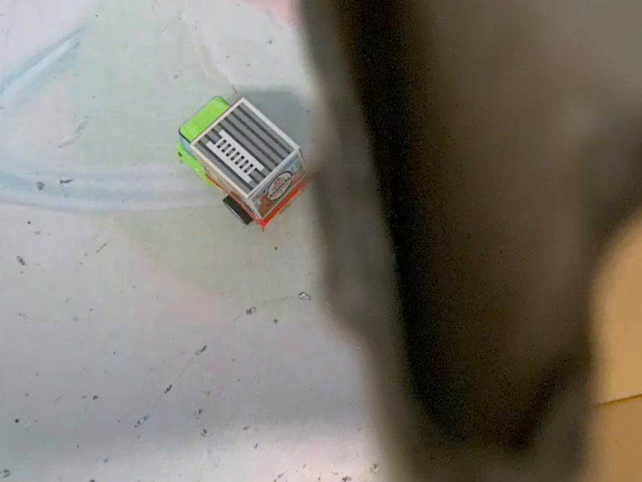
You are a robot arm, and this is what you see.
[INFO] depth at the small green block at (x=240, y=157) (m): 0.21
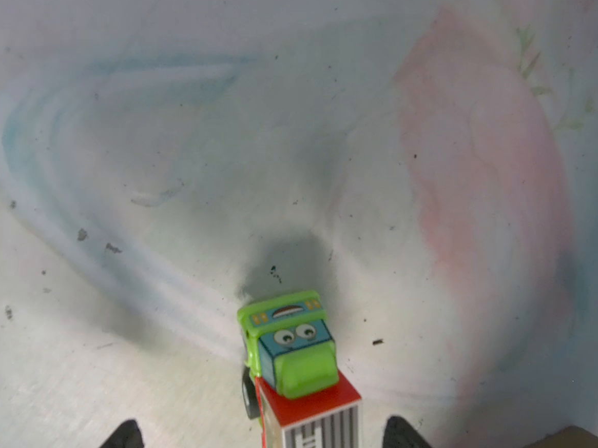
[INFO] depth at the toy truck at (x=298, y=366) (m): 0.10
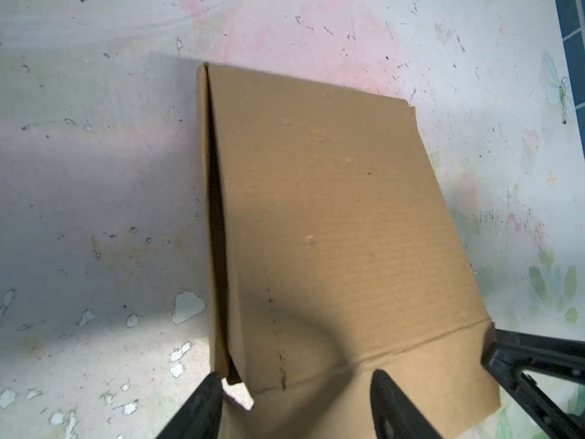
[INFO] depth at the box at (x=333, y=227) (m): 0.13
